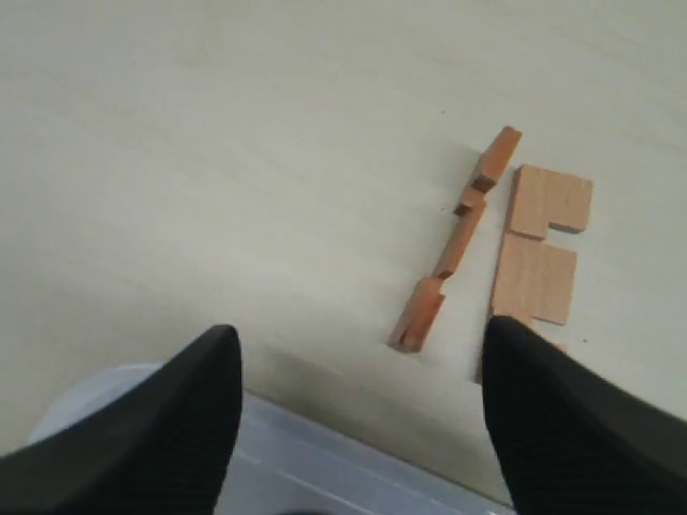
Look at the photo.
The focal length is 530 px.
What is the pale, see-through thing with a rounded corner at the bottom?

It looks like a translucent plastic container

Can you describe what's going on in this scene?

Small reddish-brown and tan pieces that look like wood are arranged in two slanting rows on a pale surface. The row on the left looks narrow, while the one on the right looks wider and has gaps along one side. Dark, blurry parts of a gripper reach in from the lower edge, and the right one covers part of a row.

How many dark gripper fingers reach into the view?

Two

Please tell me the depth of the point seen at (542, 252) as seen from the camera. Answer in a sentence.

Judging by eye, the point seen at (542, 252) is 17.6 cm from the camera.

